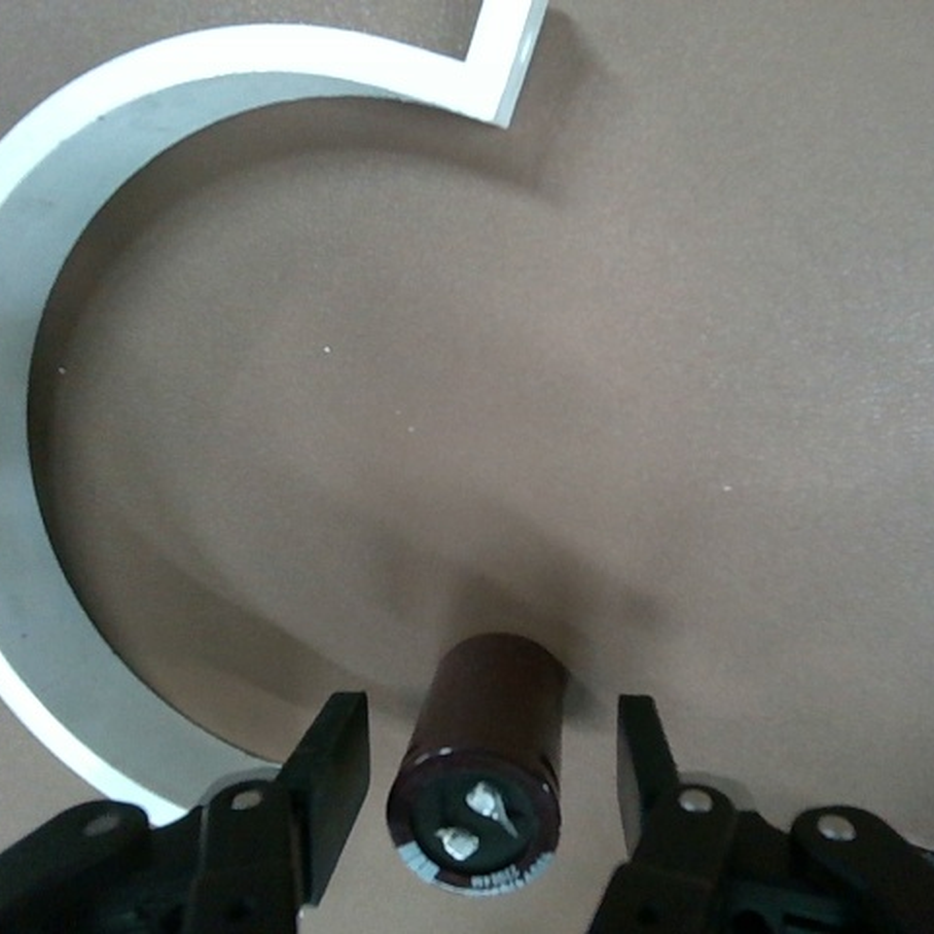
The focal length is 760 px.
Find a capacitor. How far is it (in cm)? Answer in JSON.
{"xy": [477, 761], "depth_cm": 11.9}
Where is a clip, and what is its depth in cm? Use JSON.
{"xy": [26, 431], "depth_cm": 15.7}
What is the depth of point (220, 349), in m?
0.151
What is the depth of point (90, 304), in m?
0.149
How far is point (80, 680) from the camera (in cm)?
16.1
